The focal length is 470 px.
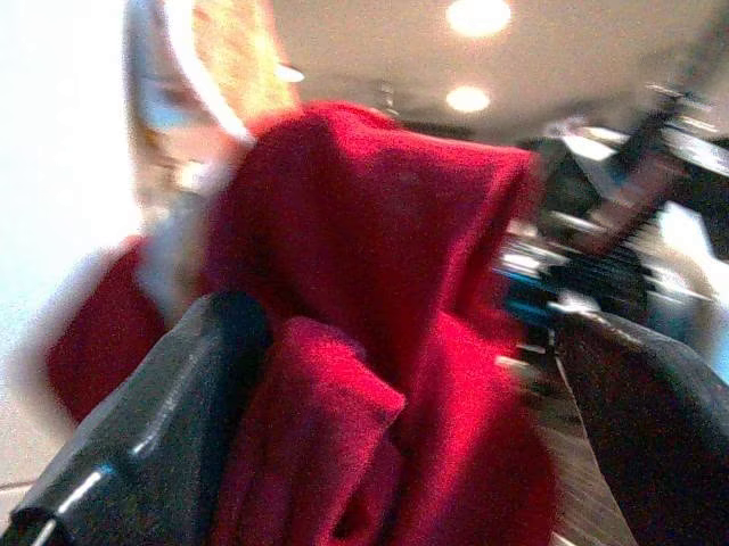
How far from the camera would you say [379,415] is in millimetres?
74

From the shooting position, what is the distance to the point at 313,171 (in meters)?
0.094

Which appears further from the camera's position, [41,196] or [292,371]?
[41,196]

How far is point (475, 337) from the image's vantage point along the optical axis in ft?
0.310

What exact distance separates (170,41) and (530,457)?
0.372m

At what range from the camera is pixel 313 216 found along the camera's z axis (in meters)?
0.094

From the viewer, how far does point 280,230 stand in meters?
0.094

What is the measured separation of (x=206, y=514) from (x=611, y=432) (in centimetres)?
7.0

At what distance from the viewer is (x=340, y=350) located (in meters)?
0.083

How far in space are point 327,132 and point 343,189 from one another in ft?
0.041

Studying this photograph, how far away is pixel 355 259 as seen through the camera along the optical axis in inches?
3.54

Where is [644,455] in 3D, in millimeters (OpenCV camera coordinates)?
(43, 29, 73)

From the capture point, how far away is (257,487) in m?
0.073

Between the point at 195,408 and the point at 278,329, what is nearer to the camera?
the point at 195,408

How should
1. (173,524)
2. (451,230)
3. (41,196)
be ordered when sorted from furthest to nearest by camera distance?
(41,196) → (451,230) → (173,524)

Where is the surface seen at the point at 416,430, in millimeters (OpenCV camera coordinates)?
(8, 28, 83)

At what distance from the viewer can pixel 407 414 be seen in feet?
0.273

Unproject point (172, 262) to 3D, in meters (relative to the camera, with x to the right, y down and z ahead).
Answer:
(-0.047, -0.003, 0.110)

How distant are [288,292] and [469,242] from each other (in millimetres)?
37

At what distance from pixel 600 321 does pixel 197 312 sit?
7.6cm

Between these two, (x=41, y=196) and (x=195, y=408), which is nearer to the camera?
(x=195, y=408)

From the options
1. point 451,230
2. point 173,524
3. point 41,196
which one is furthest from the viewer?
point 41,196

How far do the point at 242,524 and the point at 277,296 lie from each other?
1.63 inches
